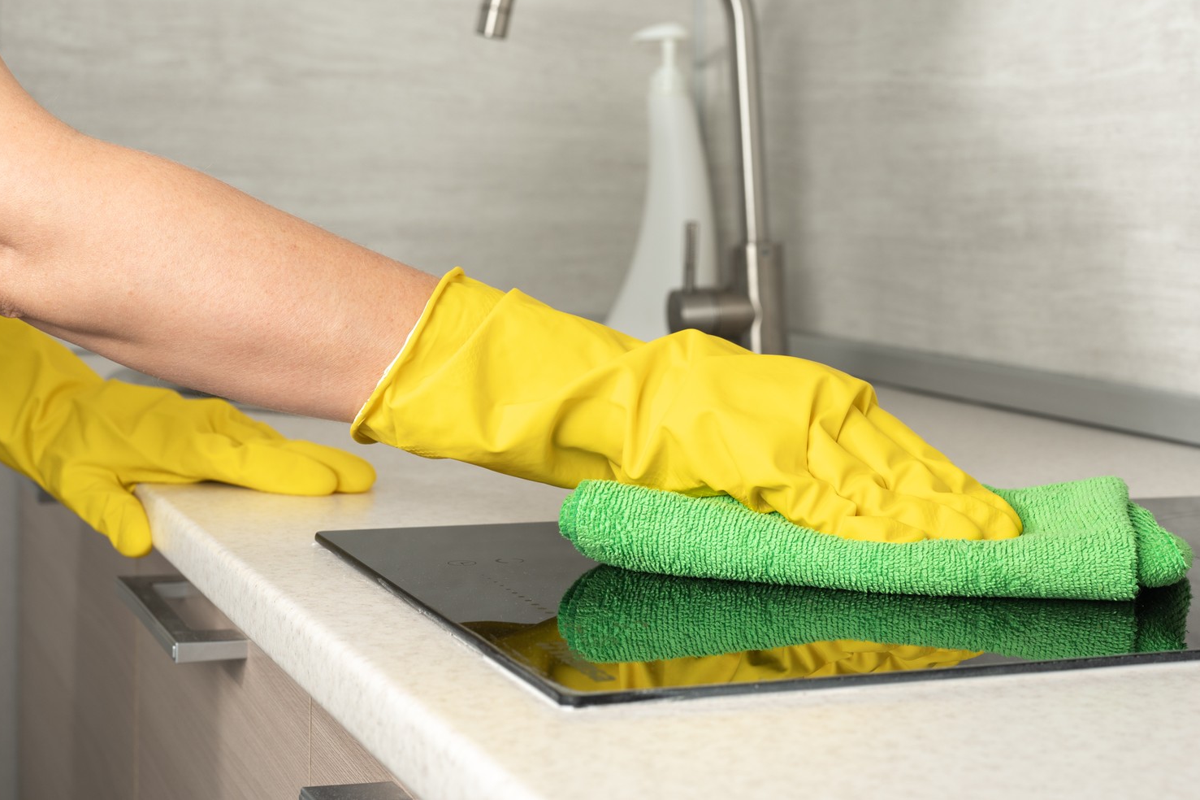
how far the yellow glove cuff at (426, 349) from pixel (606, 394)
I need it in cm. -> 7.4
how far the stainless steel faucet at (755, 251) from the yellow rubber glove at (666, 421)
I need it in cm. -> 63.8
how far the white soap dispenser at (669, 201) from the folded cleaning cloth at (802, 555)
I need it in cm. -> 84.1
how far pixel (331, 384) from pixel (833, 127)
I need it in cm. -> 77.5
the camera and the stainless steel faucet at (755, 251) less than 210cm apart? (Y/N) -> Y.
How far away from the viewer does the yellow rubber glove at (666, 421) sit? I need it in cm. -> 83.2
